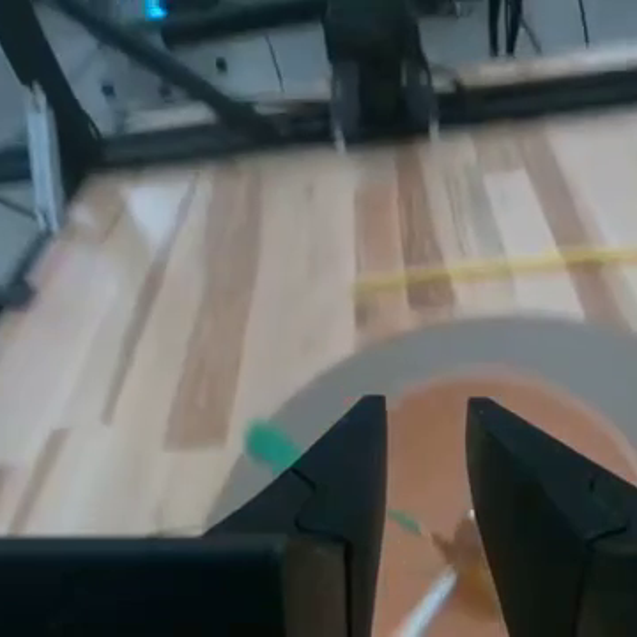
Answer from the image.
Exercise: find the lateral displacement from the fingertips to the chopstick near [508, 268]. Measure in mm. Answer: right by 98 millimeters
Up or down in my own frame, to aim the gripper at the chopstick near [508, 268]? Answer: down
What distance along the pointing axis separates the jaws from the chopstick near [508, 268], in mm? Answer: 357 millimeters
